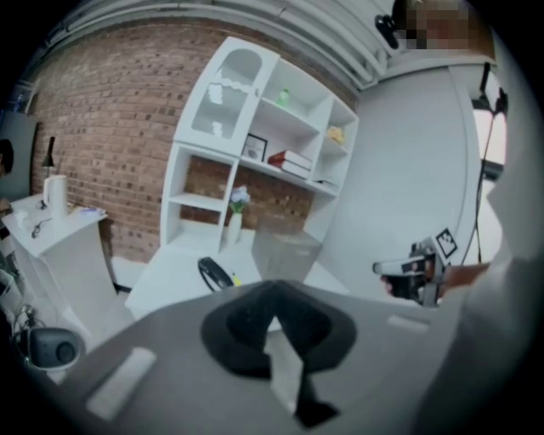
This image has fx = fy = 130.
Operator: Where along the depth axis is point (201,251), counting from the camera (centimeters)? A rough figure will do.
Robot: About 60 centimeters from the camera.
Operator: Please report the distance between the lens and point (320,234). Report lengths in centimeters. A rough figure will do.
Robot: Roughly 95 centimeters.
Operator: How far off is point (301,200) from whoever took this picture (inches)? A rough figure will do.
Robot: Roughly 44 inches.
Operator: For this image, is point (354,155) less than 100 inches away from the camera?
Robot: yes
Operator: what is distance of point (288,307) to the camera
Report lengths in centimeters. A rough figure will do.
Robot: Roughly 9 centimeters.
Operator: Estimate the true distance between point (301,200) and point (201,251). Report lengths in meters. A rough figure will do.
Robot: 0.86 meters
